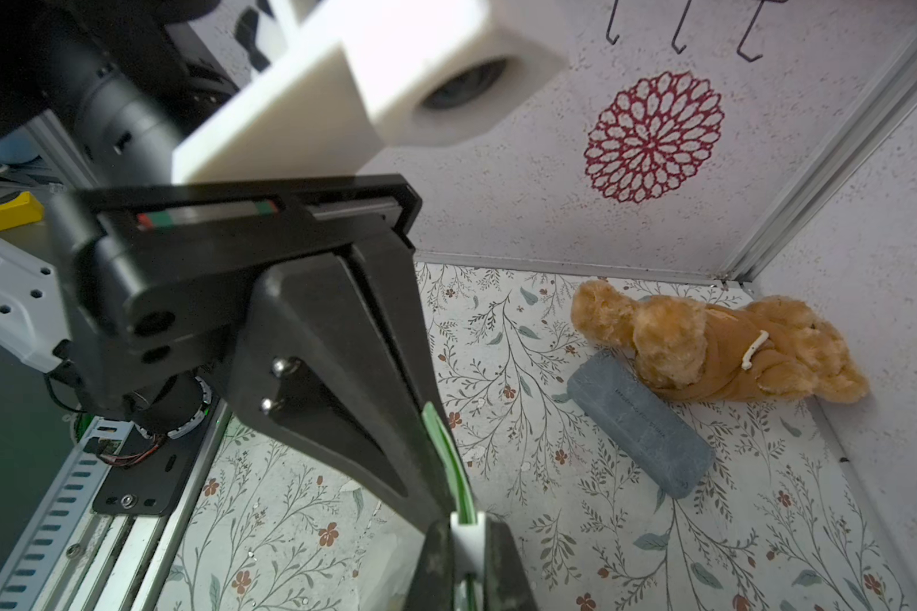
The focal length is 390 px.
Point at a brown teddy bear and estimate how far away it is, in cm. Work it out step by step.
Pixel: (710, 352)
Opposite edges: (584, 336), (851, 360)
Span in pixels = sqrt((851 - 584)^2 + (360 - 336)^2) = 268 px
Real span ≈ 29.4 cm
Depth = focal length * real span / span in pixels = 390 * 29.4 / 268 = 42.8 cm
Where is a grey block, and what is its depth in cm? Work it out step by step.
Pixel: (648, 431)
Opposite edges: (619, 446), (662, 401)
Span in pixels = sqrt((662 - 619)^2 + (446 - 401)^2) = 62 px
Real span ≈ 7.2 cm
Depth = focal length * real span / span in pixels = 390 * 7.2 / 62 = 45.3 cm
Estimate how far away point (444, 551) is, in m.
0.081
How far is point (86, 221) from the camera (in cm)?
7.0
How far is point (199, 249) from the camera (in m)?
0.079
